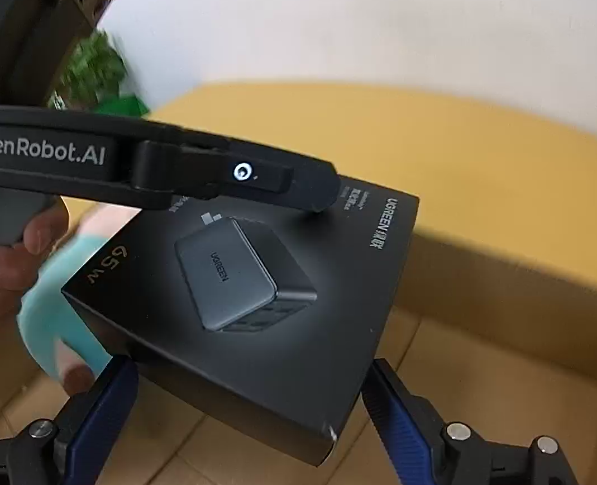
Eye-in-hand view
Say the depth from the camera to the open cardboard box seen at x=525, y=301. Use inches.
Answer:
Approximately 8.5 in.
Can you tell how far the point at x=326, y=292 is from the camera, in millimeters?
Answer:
The depth is 99 mm.
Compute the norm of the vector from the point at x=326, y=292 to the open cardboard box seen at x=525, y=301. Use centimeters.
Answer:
Roughly 20.5 cm.
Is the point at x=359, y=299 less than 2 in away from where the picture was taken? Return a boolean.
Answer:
False
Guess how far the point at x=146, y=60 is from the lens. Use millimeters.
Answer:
About 878 mm.
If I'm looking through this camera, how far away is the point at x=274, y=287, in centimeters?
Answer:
The camera is 9.7 cm from the point at x=274, y=287.
